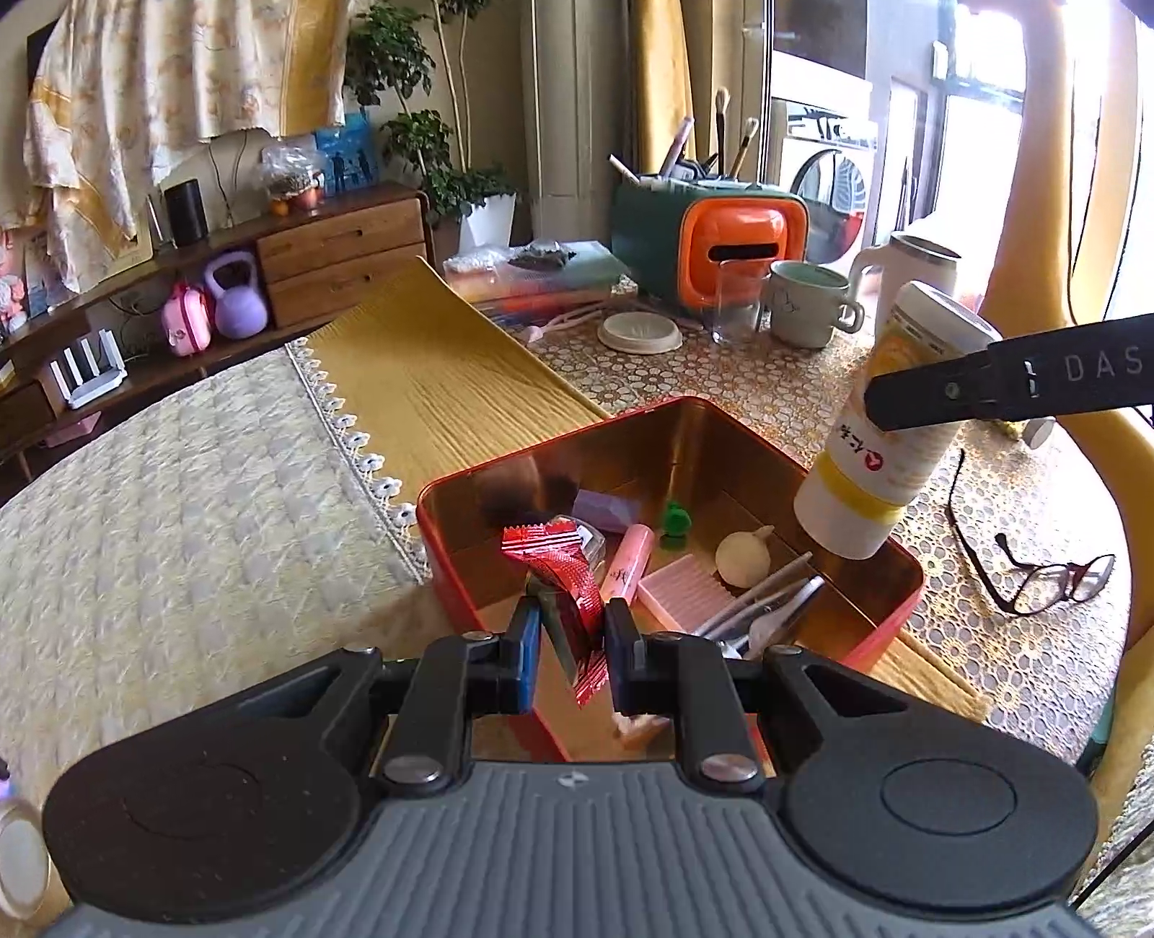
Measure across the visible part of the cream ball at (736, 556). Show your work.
Actual span ≈ 2.9 cm
Edge pixels: (715, 555), (771, 559)
Apparent span = √((771 − 715)² + (559 − 555)²) = 56 px
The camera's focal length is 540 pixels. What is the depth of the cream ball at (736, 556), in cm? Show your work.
Distance = focal length × actual span ÷ apparent span = 540 × 2.9 ÷ 56 = 28.0 cm
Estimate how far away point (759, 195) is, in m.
0.47
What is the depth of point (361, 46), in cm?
109.3
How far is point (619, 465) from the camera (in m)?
0.32
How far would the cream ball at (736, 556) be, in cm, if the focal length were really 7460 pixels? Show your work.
Distance = focal length × actual span ÷ apparent span = 7460 × 2.9 ÷ 56 = 386.3 cm
